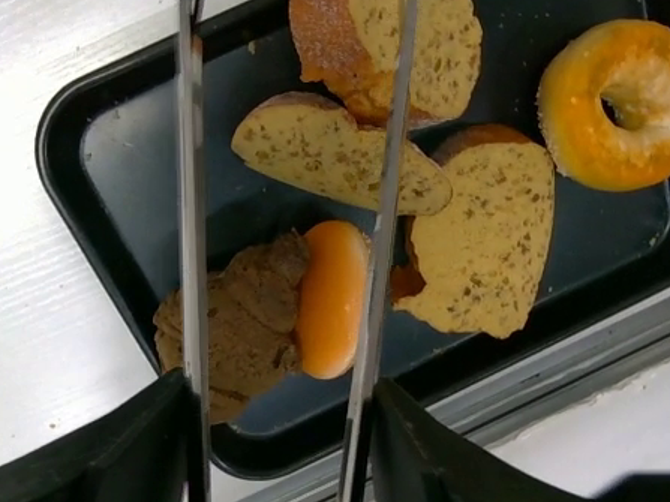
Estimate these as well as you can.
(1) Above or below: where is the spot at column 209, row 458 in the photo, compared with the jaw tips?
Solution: Below
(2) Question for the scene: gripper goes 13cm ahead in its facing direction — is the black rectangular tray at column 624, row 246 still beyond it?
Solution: Yep
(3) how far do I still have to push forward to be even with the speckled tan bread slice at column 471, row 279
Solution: 14.7cm
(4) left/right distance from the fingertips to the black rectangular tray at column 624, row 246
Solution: Right: 21.0cm
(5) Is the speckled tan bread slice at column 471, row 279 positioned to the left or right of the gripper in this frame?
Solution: Right
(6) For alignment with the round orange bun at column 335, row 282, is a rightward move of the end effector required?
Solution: Yep
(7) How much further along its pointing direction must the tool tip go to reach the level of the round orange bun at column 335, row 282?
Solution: 11.7cm
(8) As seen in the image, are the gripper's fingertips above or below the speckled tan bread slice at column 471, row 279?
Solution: Below
